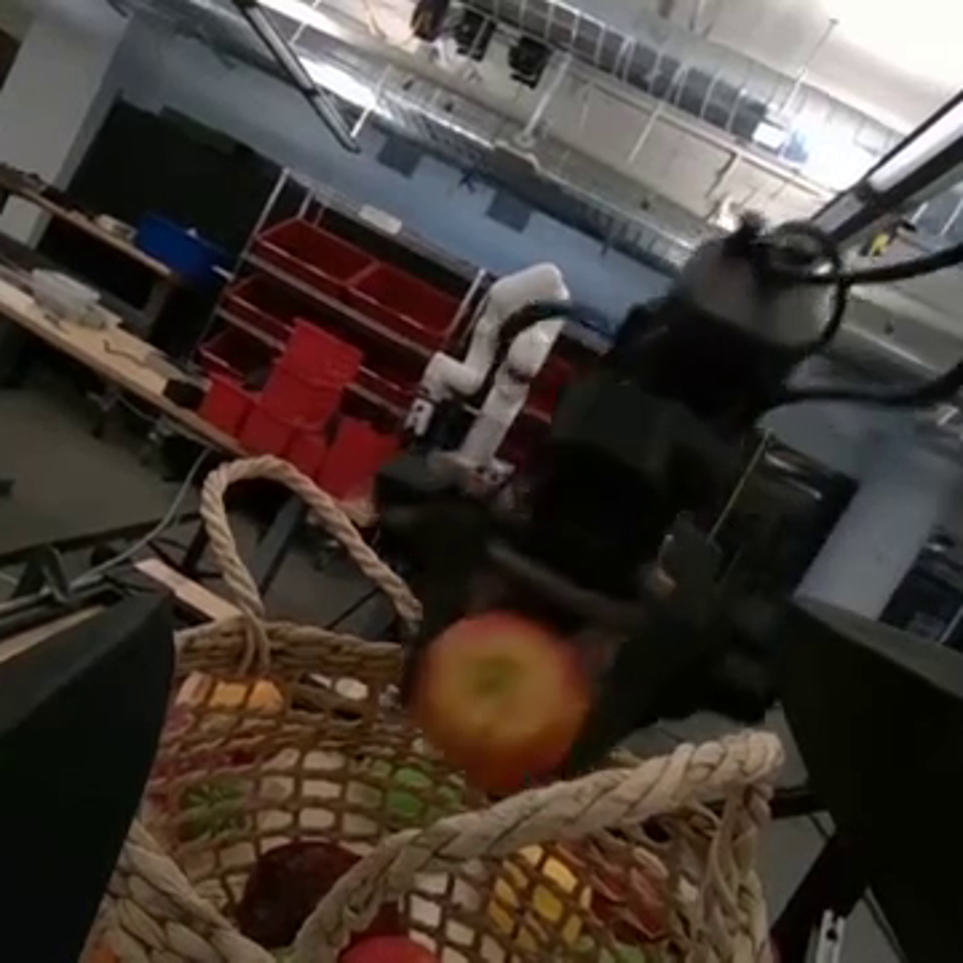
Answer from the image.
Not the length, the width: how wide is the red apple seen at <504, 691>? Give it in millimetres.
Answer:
57 mm.
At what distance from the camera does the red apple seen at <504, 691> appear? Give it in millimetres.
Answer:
291 mm.
